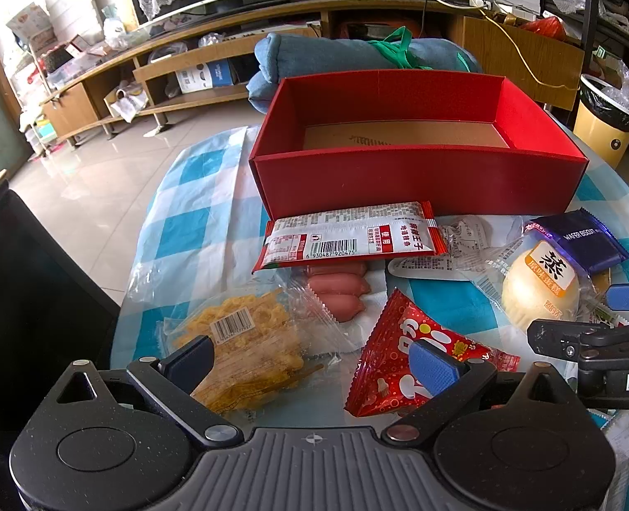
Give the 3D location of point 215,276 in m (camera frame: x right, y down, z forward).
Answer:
(-0.079, 0.017, 0.237)

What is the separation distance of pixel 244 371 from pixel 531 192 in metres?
0.261

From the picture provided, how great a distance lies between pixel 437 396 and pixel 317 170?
180 millimetres

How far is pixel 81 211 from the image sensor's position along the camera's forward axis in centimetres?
85.3

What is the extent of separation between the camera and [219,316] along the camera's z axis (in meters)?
0.184

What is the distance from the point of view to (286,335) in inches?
6.73

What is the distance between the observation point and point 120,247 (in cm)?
68.0

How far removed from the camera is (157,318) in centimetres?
22.5

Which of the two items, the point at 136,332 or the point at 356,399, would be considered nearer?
the point at 356,399

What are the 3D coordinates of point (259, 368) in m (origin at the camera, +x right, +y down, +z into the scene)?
(-0.030, 0.062, 0.160)

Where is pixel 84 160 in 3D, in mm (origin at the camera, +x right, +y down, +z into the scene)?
(-1118, -479, 1142)

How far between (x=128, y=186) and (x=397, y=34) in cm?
89.2

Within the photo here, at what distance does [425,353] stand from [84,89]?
1.577 metres

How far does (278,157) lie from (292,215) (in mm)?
56

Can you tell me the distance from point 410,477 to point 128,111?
1.385m

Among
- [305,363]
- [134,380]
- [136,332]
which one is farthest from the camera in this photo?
[136,332]

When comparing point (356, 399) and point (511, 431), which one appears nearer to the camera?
point (511, 431)

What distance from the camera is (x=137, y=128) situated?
1186 millimetres

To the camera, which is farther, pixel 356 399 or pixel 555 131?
pixel 555 131

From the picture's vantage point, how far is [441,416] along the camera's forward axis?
0.201 ft

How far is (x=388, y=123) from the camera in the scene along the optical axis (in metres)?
0.348

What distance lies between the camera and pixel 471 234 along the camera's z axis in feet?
0.724

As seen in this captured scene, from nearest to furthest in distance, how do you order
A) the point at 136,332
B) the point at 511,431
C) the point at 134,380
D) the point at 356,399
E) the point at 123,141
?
the point at 511,431 → the point at 134,380 → the point at 356,399 → the point at 136,332 → the point at 123,141
